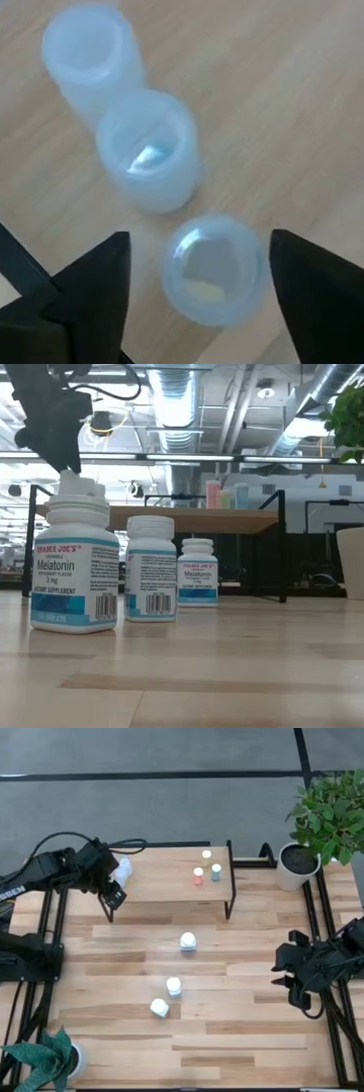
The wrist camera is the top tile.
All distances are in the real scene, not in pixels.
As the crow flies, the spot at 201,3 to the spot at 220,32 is 2 cm.
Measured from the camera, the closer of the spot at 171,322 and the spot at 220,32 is the spot at 171,322.
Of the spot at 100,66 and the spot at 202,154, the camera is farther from the spot at 202,154.
